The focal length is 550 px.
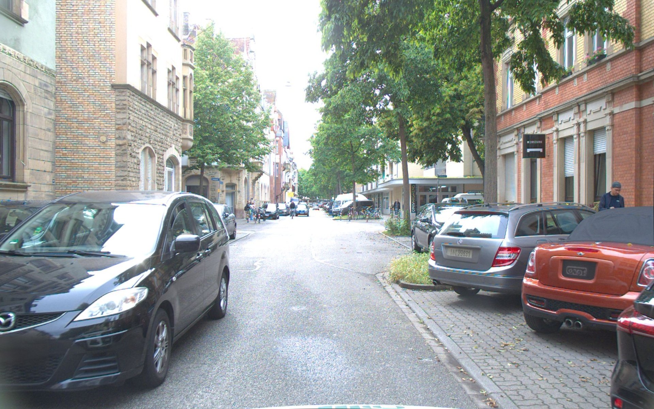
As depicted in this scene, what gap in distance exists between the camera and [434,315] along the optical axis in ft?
24.4

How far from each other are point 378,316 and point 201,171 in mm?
35075

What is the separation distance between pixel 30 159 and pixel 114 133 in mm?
6938

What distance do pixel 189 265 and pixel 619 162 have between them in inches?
509

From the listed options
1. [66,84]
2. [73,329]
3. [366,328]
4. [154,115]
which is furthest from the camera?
[154,115]

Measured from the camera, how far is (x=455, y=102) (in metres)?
34.1

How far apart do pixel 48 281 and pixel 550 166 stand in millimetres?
17643

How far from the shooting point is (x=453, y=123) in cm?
3370

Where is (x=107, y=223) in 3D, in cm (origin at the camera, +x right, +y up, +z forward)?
(-269, -26, 659)

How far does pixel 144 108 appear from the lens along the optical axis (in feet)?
71.5

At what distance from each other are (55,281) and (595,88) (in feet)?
51.3

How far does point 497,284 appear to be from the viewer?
7467mm

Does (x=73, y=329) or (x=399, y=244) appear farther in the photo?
(x=399, y=244)

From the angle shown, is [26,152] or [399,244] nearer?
[26,152]

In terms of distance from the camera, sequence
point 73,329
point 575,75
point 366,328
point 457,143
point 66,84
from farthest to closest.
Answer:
point 457,143
point 66,84
point 575,75
point 366,328
point 73,329

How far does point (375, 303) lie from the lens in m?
8.35

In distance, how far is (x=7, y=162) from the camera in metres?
12.9

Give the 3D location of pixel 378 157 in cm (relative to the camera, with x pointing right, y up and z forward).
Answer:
(433, 387, 5115)

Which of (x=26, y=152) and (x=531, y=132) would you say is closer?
(x=26, y=152)

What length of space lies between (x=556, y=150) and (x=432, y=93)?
282 inches

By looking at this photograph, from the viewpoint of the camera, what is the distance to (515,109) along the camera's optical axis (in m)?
22.7

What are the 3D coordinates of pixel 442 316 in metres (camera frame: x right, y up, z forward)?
(1.48, -1.48, 7.40)

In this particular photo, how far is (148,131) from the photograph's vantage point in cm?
2225
